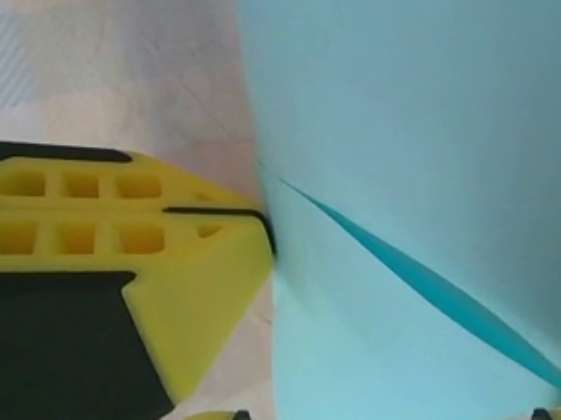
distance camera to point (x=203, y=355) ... 0.155 m
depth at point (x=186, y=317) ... 0.148 m
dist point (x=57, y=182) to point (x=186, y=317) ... 0.043 m
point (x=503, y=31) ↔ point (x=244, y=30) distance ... 0.074 m
